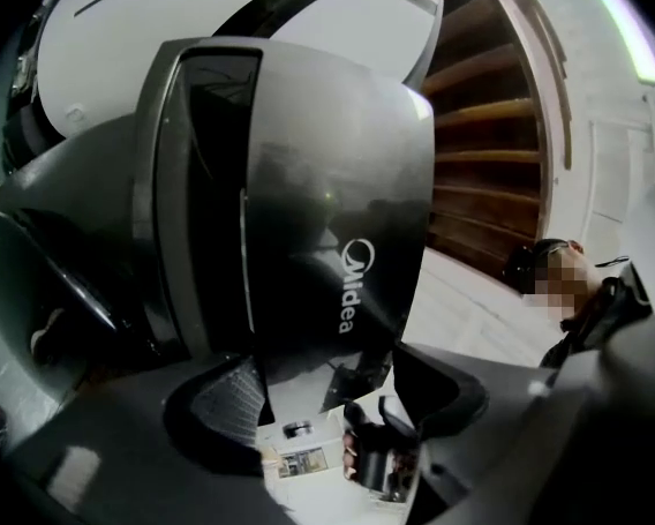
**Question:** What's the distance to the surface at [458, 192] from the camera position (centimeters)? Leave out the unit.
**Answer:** 124.5

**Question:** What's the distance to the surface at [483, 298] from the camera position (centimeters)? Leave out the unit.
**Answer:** 116.9

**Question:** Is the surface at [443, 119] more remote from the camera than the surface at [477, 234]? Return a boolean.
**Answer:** false

